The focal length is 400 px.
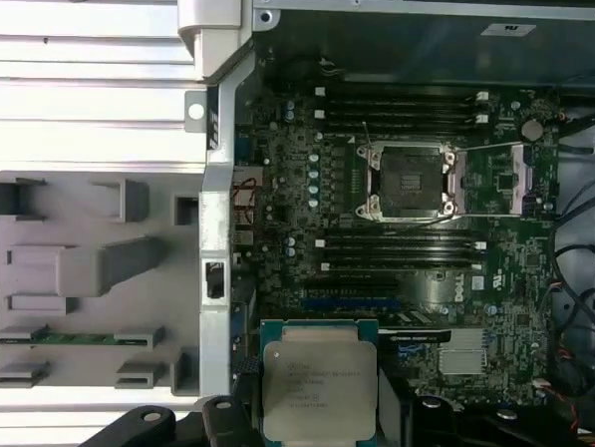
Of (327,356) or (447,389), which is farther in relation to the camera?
(447,389)

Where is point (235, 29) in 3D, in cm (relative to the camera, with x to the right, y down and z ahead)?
(-3.4, -10.6, 21.5)

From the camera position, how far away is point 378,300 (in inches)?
14.72

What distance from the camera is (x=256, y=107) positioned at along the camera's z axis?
36.6cm

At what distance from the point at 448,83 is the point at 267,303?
26.7cm

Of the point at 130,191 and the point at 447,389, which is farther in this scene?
the point at 447,389

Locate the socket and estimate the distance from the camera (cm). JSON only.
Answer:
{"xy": [409, 181], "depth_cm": 37.0}

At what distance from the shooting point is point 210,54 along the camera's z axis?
0.22m

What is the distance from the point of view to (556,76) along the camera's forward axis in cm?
34.3

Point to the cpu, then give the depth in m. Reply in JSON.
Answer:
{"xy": [319, 388], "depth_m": 0.143}

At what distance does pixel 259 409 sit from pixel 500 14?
24.0 centimetres

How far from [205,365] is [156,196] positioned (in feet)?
0.68

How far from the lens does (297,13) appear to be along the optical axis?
22.1 centimetres

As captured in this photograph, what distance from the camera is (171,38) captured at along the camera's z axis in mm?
376

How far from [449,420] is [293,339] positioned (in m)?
0.06

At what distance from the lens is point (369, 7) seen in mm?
217

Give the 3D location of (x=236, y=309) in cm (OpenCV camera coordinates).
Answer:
(-4.0, 5.7, 25.9)

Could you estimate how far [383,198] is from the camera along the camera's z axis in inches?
14.53

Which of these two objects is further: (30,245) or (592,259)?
(592,259)
